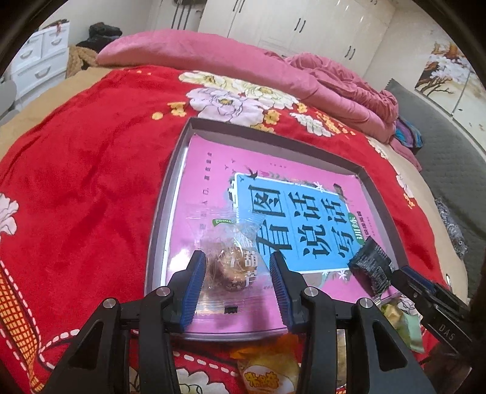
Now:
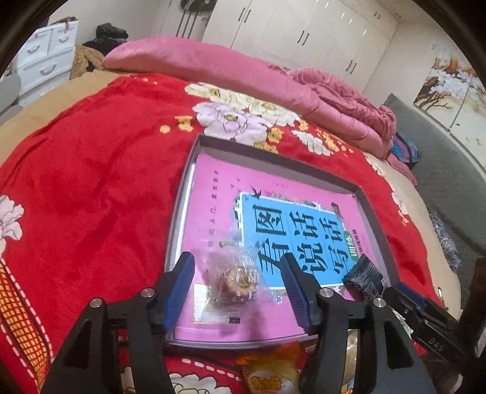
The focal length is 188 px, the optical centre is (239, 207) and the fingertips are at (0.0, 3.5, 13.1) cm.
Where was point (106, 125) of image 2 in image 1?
[99, 117]
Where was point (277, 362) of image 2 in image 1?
[274, 357]
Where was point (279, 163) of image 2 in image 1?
[277, 144]
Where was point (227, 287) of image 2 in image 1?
[221, 273]
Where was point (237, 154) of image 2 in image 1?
[232, 136]
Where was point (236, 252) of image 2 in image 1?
[231, 234]
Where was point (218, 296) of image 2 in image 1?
[212, 283]
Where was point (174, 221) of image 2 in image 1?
[164, 204]
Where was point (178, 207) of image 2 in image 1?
[168, 191]
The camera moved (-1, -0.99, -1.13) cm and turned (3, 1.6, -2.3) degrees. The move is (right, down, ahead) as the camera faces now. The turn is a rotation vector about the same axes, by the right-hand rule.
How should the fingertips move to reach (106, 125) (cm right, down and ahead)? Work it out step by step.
In image 1: (99, 117)
Lens distortion: too large to triangulate
Estimated depth ≈ 20.8 cm
Right of the camera ≈ -19.8 cm
Down from the camera ≈ -12.4 cm
Offset = (right, down, depth) - fingertips = (-19.8, -12.4, 20.8) - (0.0, 3.5, 13.1) = (-19.8, -15.9, 7.7) cm
Between the fingers? no
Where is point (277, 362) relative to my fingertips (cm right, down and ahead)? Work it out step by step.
In image 1: (274, 357)
Lens distortion: too large to triangulate
Estimated depth ≈ 8.7 cm
Right of the camera ≈ 2.4 cm
Down from the camera ≈ 9.9 cm
Offset = (right, down, depth) - fingertips = (2.4, 9.9, 8.7) - (0.0, 3.5, 13.1) = (2.4, 6.4, -4.4) cm
Between the fingers? no
